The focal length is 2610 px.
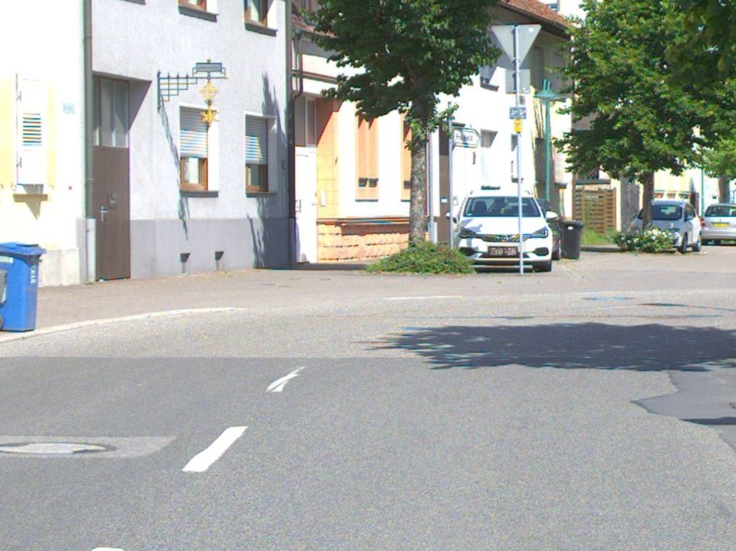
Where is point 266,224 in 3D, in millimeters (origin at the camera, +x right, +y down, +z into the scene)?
(-1814, -912, 47039)

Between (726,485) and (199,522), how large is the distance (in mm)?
3049

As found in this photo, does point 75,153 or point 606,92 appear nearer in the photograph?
point 75,153

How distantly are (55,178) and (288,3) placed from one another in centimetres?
1366

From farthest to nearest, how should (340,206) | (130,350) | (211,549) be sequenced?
(340,206)
(130,350)
(211,549)

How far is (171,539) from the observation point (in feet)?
38.0

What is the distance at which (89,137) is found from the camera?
3823 centimetres

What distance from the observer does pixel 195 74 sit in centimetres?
4294

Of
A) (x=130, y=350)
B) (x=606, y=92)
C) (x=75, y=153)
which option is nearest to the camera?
(x=130, y=350)

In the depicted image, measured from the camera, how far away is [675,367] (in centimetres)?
2262

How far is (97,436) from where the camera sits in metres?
16.8

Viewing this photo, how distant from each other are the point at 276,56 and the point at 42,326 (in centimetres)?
2067

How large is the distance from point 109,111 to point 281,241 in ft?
32.0

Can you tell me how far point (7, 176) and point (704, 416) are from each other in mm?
18586

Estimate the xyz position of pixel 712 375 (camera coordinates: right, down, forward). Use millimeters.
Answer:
(2848, 819, 21471)

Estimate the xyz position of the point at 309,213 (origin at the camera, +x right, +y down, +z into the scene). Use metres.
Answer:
(-1.12, -1.16, 49.85)

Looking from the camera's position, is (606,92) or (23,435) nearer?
(23,435)

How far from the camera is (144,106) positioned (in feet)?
137

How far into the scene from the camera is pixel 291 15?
162ft

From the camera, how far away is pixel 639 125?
76209mm

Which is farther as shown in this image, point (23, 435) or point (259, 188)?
point (259, 188)

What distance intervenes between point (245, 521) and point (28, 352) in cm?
1294

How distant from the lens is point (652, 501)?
42.5 ft
